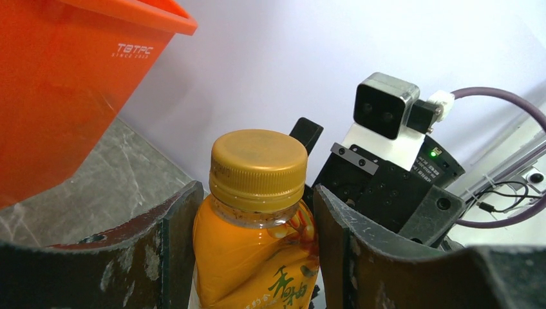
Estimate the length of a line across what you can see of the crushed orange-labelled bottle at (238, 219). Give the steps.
True size ~ 5.0 cm
Edge pixels: (195, 219), (313, 219)
Size in pixels = 313 - 195 = 118 px
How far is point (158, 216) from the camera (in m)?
0.095
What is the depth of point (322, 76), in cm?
70.6
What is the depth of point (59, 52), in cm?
27.6
